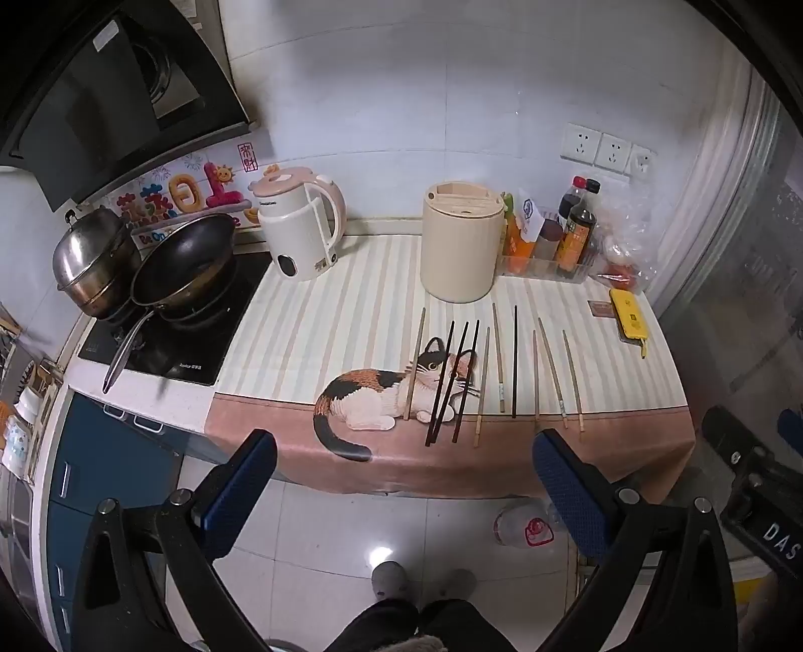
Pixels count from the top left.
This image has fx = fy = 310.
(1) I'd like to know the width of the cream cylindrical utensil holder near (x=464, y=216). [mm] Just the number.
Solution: 137
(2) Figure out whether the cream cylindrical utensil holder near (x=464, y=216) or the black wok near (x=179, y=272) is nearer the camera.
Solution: cream cylindrical utensil holder
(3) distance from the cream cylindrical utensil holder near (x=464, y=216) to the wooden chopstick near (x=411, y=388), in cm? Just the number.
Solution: 29.3
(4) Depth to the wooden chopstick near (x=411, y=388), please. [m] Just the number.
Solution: 0.507
